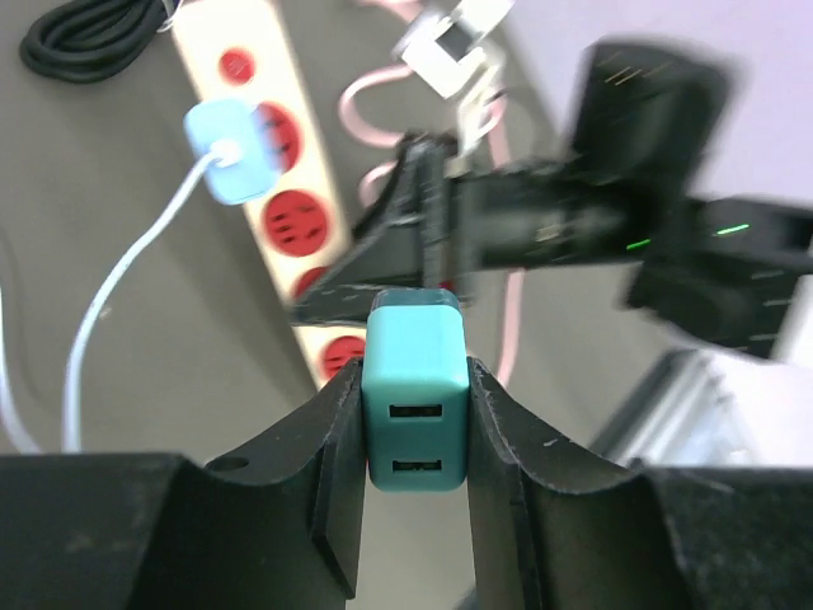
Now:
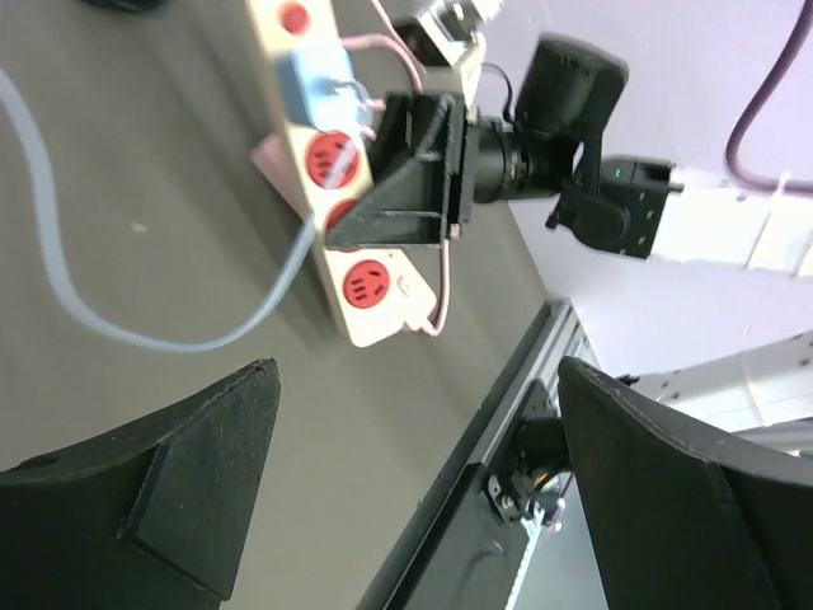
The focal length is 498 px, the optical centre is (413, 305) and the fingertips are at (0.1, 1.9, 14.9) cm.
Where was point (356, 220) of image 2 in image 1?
[320, 293]
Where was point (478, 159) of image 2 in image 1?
[481, 221]
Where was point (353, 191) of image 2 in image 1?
[323, 259]
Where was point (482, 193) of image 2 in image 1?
[498, 261]
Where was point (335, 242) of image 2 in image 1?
[300, 316]
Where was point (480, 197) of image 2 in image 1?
[500, 264]
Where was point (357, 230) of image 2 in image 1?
[325, 304]
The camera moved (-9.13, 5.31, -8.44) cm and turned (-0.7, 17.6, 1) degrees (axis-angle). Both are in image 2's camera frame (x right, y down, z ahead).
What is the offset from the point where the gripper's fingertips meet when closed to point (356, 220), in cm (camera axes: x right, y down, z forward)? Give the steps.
In image 1: (320, 293)
Lens distortion: small
Corrected for the turn = (320, 293) rotated by (0.7, -17.6, -1) degrees = (146, 288)
Parallax in x = 146 − 356 = -210 px
Pixels from centre = 146 − 413 = -267 px
Depth = (focal length × move right − pixels from centre × move ahead) / parallax = (498 × (-9.13) − (-267) × (-8.44)) / (-210) = (-4546.74 − 2253.48) / (-210) = -6800.22 / (-210) = 32.4 cm
Right of the camera = (x − centre x) × depth / focal length = (356 − 413) × 32.4 / 498 = -3.7 cm
Down from the camera = (y − centre y) × depth / focal length = (220 − 305) × 32.4 / 498 = -5.5 cm
From the fingertips = (right, down, depth) − fingertips = (-3.7, -5.5, 32.4) − (0.1, 1.9, 14.9) = (-3.8, -7.4, 17.5) cm
Between the fingers? no
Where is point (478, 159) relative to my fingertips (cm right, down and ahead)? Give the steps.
In image 1: (481, 221)
Lens distortion: small
Corrected for the turn = (481, 221) rotated by (0.7, -17.6, -1) degrees = (325, 214)
Parallax in x = 325 − 478 = -153 px
Pixels from centre = 325 − 413 = -88 px
Depth = (focal length × move right − pixels from centre × move ahead) / parallax = (498 × (-9.13) − (-88) × (-8.44)) / (-153) = (-4546.74 − 742.72) / (-153) = -5289.46 / (-153) = 34.6 cm
Right of the camera = (x − centre x) × depth / focal length = (478 − 413) × 34.6 / 498 = 4.5 cm
Down from the camera = (y − centre y) × depth / focal length = (159 − 305) × 34.6 / 498 = -10.1 cm
From the fingertips = (right, down, depth) − fingertips = (4.5, -10.1, 34.6) − (0.1, 1.9, 14.9) = (4.4, -12.0, 19.7) cm
Between the fingers? no
